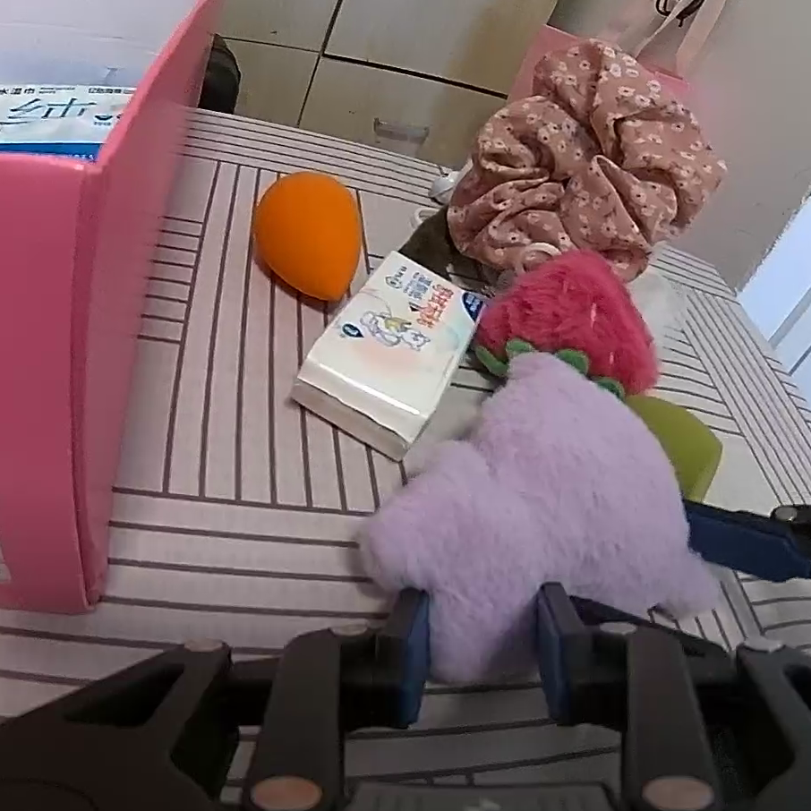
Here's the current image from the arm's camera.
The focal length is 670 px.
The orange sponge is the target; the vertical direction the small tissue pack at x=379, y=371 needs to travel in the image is up.
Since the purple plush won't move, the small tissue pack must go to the right in the image to meet it.
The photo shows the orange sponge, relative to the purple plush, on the left.
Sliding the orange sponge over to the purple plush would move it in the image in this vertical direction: down.
